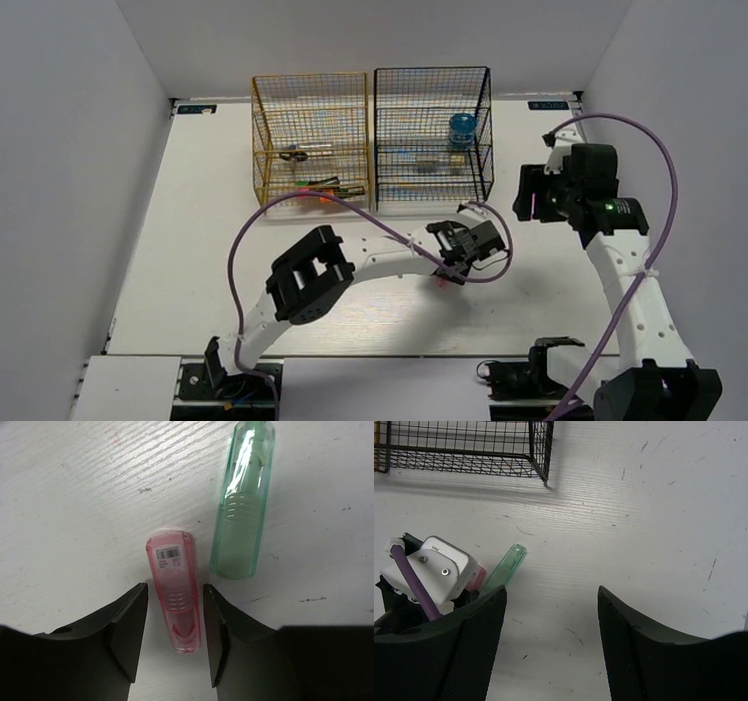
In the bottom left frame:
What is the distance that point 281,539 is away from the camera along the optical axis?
0.137 metres

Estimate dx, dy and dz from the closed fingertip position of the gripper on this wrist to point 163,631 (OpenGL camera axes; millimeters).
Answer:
(-9, -33, -16)

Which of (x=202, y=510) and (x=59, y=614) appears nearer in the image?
(x=202, y=510)

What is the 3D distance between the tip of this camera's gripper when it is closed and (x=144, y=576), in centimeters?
2.2

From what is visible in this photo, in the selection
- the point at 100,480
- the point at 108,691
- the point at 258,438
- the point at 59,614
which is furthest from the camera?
the point at 59,614

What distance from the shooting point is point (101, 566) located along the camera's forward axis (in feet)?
0.501

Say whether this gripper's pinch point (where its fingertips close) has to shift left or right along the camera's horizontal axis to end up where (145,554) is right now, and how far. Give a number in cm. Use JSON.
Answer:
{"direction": "left", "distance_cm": 1.9}

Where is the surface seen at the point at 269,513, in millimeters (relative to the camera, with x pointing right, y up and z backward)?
(50, 29, -132)

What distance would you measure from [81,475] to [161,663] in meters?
0.142

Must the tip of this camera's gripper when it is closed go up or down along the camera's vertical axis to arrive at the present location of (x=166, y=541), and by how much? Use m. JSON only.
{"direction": "up", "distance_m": 0.029}

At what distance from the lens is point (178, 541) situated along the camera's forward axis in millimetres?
124

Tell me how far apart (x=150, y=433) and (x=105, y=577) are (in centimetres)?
9.3

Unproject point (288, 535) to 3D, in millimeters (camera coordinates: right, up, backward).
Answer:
(63, 16, -136)

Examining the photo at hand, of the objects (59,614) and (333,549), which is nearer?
(333,549)

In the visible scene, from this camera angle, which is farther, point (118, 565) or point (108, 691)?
point (118, 565)

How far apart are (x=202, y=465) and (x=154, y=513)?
3.9 cm

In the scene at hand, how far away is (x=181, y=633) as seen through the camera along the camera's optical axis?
0.140 metres

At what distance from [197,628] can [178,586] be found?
0.032 m

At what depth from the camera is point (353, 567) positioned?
5.45 inches

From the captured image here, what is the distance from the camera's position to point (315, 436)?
0.118 m

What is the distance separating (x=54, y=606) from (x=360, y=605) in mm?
209

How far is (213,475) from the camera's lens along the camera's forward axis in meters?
0.129

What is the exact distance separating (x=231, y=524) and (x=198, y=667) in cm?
11.1

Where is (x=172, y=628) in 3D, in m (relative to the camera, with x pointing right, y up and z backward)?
(-0.006, -0.040, -0.140)

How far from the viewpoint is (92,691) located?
0.071 meters

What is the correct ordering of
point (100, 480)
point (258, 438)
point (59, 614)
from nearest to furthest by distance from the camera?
1. point (258, 438)
2. point (100, 480)
3. point (59, 614)

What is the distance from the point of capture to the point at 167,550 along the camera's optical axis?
0.406ft
